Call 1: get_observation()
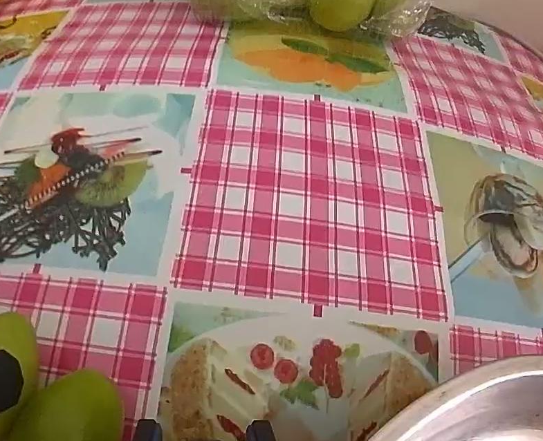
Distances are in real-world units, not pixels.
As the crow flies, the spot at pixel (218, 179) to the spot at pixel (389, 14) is 186 mm.
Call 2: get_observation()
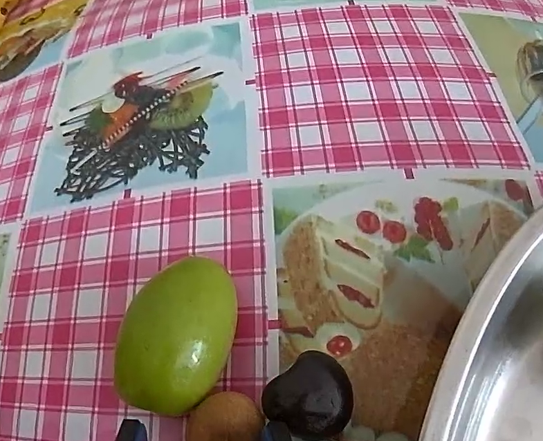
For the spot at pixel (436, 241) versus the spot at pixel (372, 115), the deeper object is the spot at pixel (372, 115).
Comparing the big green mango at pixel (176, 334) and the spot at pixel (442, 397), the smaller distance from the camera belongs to the spot at pixel (442, 397).
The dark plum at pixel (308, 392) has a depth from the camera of 118 mm.
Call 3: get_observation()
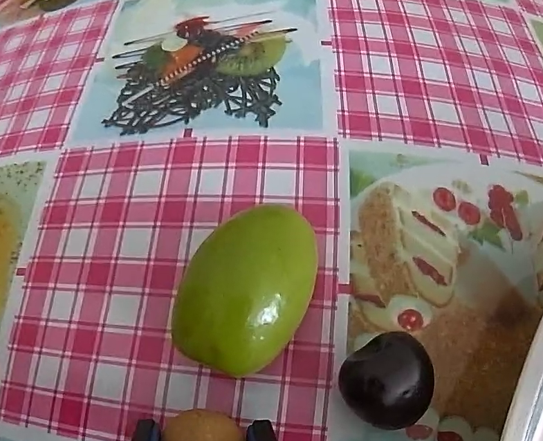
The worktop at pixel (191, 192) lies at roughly 163 mm from the camera.
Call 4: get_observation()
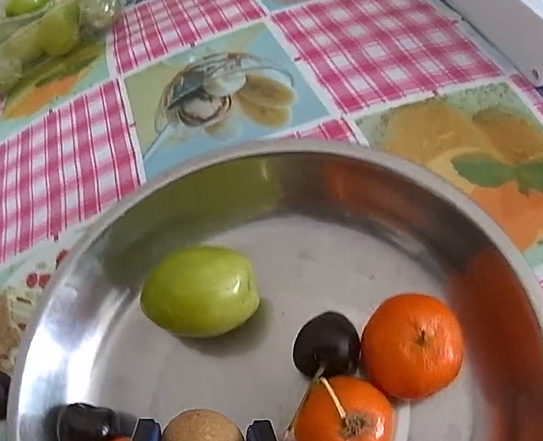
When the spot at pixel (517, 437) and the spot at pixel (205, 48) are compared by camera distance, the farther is the spot at pixel (205, 48).
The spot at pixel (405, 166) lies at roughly 179 mm from the camera.
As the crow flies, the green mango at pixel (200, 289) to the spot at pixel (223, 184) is 59 mm.
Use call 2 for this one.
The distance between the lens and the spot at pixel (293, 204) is 173 mm.
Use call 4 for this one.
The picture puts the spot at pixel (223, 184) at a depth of 204 mm.
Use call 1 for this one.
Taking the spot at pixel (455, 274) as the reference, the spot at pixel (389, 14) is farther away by 80 mm.
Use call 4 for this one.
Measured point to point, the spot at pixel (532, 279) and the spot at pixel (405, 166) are 71 mm apart.
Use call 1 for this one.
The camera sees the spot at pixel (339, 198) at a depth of 206 mm.
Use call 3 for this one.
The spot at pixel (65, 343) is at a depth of 138 mm.
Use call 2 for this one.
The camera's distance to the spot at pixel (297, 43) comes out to 223 mm.
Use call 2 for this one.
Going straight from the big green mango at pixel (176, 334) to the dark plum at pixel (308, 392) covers 43 mm.
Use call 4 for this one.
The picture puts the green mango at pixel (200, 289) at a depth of 166 mm.
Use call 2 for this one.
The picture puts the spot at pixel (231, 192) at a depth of 180 mm.
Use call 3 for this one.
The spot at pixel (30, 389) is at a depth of 130 mm.
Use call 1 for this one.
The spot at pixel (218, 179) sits 204 mm from the camera.
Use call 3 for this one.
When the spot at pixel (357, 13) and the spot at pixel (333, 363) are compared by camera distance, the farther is the spot at pixel (357, 13).
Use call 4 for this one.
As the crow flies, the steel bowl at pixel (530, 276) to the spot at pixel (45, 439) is 220 mm.
